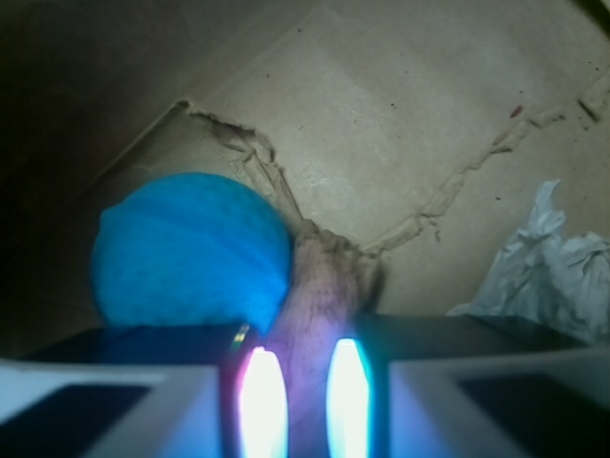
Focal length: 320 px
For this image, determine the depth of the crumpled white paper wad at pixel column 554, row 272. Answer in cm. 7.3
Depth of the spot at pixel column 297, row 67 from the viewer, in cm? 8.7
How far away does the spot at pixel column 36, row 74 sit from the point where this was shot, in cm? 7.4
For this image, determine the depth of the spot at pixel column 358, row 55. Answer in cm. 8.5
